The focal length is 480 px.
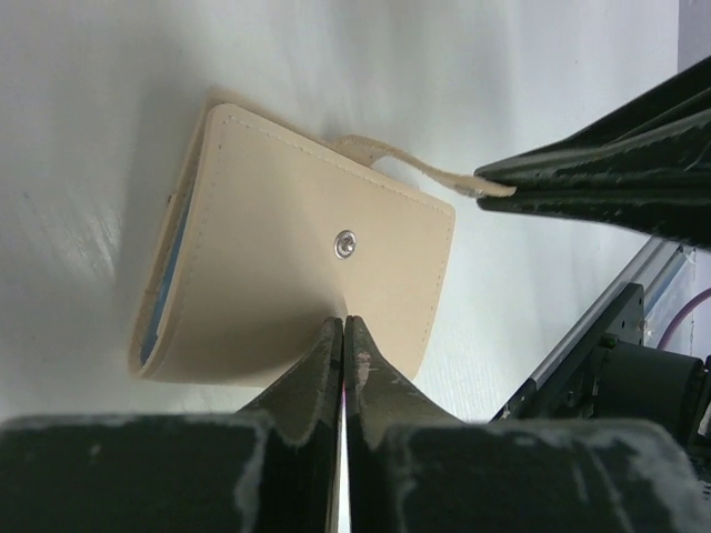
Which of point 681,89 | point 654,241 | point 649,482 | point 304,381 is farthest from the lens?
point 654,241

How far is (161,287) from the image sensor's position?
11.8cm

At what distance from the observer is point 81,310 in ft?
0.38

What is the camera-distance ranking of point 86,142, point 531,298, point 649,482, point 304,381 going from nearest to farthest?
1. point 649,482
2. point 304,381
3. point 86,142
4. point 531,298

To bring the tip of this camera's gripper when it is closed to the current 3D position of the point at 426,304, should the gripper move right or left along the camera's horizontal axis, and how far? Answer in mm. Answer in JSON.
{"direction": "right", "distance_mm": 30}

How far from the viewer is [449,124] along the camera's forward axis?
0.687 feet

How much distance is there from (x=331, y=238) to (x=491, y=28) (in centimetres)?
14.8

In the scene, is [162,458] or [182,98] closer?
[162,458]

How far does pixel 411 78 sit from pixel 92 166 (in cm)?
12.4

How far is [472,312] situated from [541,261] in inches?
2.93

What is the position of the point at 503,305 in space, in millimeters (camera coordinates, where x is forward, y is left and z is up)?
(263, -81, -22)

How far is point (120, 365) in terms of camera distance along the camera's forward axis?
0.411ft

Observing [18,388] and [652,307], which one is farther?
[652,307]

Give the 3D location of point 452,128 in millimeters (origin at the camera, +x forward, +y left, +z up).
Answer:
(211, -43, 61)

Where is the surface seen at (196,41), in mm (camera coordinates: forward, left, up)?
(129, 43, 61)

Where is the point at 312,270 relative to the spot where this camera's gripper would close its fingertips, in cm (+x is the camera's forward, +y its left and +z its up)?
(-1.0, 0.9, 1.8)

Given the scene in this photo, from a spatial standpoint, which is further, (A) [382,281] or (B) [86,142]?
(A) [382,281]

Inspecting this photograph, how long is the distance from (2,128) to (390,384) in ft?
0.32

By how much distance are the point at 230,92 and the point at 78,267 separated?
0.207ft

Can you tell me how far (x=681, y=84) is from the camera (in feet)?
0.45

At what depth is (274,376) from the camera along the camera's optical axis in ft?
0.45

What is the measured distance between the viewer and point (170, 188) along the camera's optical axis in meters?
0.13

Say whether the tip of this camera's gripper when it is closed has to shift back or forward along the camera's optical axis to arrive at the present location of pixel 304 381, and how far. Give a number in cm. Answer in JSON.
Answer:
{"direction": "back", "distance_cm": 5.7}

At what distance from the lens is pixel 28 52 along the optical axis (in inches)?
4.08

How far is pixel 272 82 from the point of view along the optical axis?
147 mm

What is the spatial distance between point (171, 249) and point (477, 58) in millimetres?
168

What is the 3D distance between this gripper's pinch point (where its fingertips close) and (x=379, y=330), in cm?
1.9
